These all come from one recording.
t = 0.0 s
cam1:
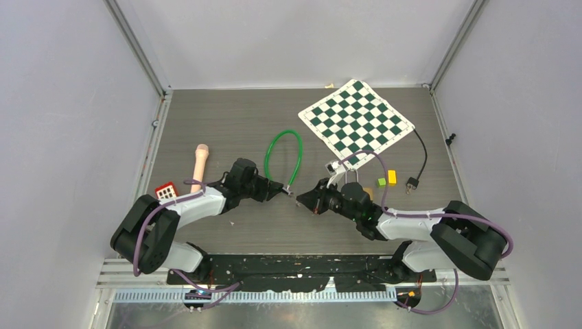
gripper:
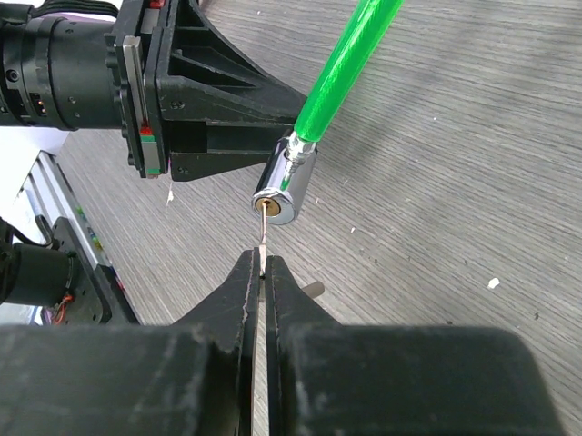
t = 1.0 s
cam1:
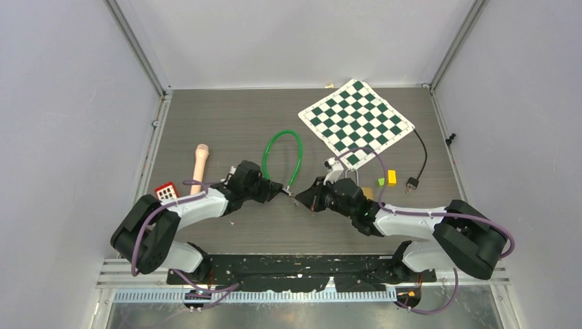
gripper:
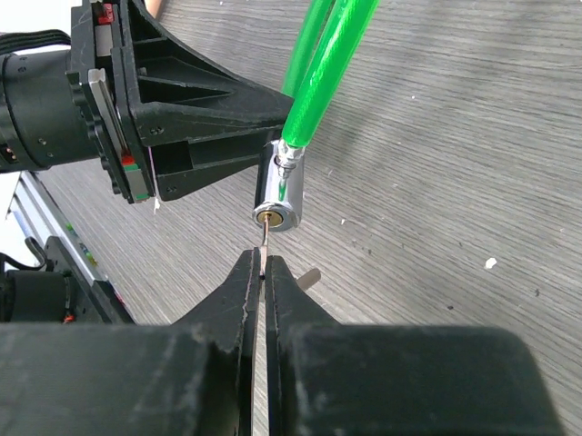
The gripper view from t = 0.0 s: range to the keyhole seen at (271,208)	16.9 centimeters.
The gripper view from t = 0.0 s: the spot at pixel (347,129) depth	26.2 centimeters.
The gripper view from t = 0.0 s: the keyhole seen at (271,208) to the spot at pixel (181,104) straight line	6.4 centimeters.
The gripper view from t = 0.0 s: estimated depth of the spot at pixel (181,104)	17.7 centimeters.
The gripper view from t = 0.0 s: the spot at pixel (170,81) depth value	16.9 centimeters.
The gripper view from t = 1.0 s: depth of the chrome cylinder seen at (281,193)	16.8 centimeters.
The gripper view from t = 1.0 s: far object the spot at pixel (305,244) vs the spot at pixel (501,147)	The spot at pixel (305,244).
